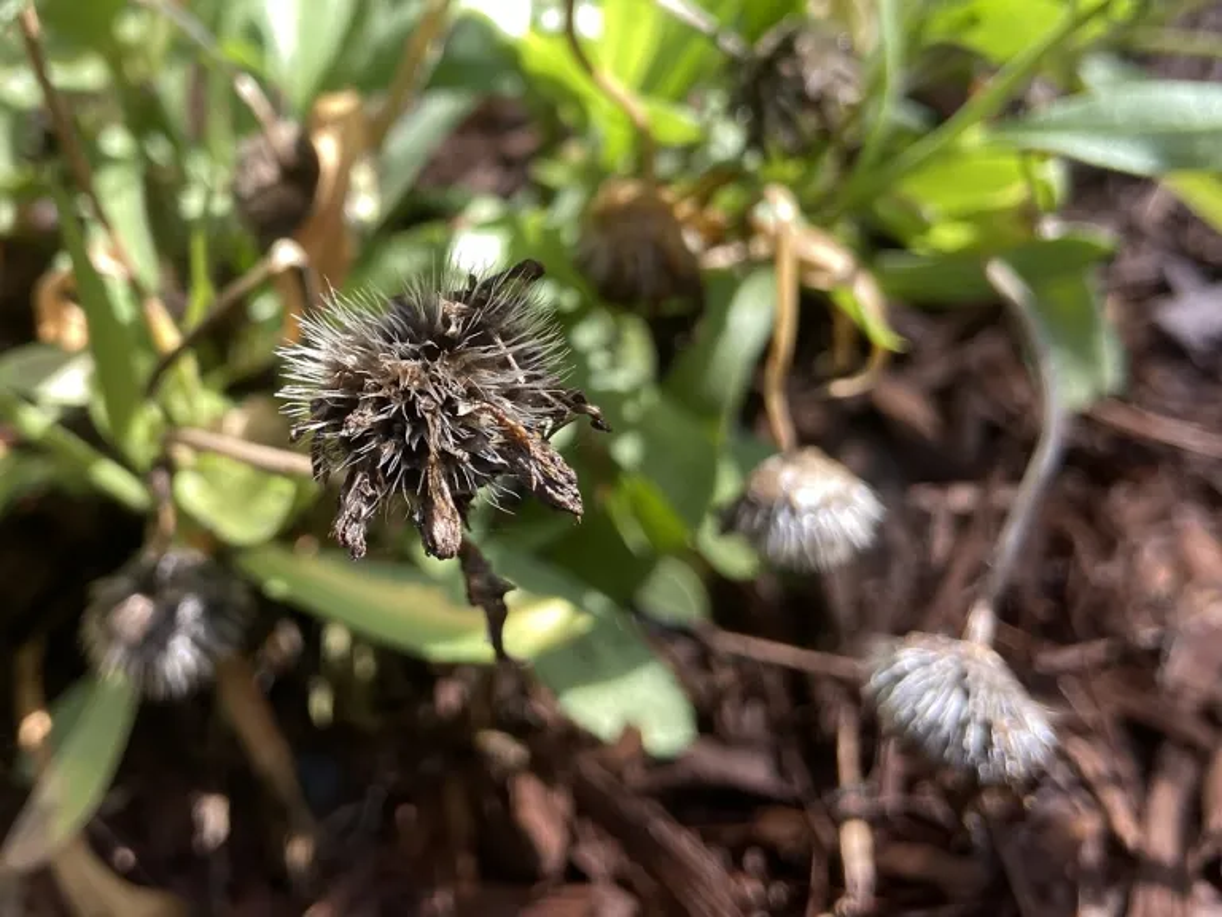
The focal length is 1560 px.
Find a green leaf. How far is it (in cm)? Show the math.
Location: (409, 605)
Endpoints: (241, 567), (581, 634)
Size in pixels = sqrt((581 - 241)^2 + (634 - 567)^2) = 347 px
Real size: about 4.2 cm
Depth = focal length * real size / size in pixels = 1560 * 4.2 / 347 = 18.9 cm
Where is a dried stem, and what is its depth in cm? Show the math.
Location: (1038, 459)
Endpoints: (990, 640), (1028, 287)
Size in pixels = sqrt((1028 - 990)^2 + (640 - 287)^2) = 355 px
Real size: about 4.4 cm
Depth = focal length * real size / size in pixels = 1560 * 4.4 / 355 = 19.3 cm
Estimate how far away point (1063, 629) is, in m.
0.229
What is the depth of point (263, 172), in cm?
20.0
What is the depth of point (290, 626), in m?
0.216
